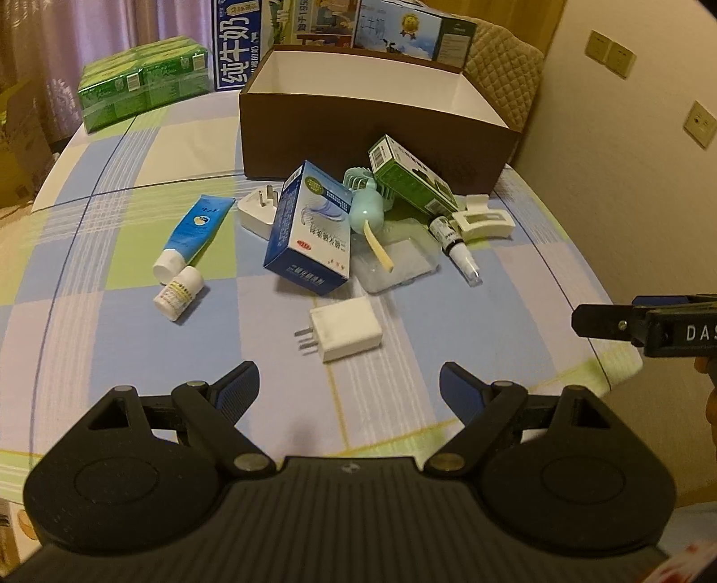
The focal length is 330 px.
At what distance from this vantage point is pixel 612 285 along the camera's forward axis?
2.454 feet

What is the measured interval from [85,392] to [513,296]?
440 millimetres

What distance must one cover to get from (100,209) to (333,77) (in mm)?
430

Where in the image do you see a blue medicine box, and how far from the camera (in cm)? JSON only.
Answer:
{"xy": [309, 229], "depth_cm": 27.6}

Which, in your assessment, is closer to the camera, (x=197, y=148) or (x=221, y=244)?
(x=221, y=244)

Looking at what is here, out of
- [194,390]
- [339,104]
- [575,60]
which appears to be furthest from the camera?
[575,60]

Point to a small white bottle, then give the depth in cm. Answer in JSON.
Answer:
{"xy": [179, 293], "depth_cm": 26.2}

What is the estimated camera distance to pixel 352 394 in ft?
0.842

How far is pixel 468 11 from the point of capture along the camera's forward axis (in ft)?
2.026

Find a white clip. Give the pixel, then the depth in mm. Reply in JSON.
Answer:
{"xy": [485, 222], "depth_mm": 366}

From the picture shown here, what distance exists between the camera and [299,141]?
1.182ft

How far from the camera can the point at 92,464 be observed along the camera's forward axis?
4.7cm

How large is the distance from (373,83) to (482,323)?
45.4 centimetres

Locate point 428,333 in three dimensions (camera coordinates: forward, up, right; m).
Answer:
(0.300, -0.043, 0.071)

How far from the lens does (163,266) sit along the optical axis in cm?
27.1

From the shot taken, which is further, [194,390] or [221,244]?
[221,244]

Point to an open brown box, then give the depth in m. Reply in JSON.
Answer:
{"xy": [375, 134], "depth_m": 0.358}

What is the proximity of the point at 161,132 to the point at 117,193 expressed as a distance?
161 millimetres

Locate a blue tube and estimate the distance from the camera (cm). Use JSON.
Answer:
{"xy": [192, 232], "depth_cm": 32.1}

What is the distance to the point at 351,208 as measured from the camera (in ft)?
1.032

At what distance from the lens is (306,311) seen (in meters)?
0.298

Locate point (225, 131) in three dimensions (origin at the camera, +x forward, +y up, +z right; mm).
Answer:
(466, 247, -200)

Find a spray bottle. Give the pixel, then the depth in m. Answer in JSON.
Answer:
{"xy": [454, 245], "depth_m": 0.347}
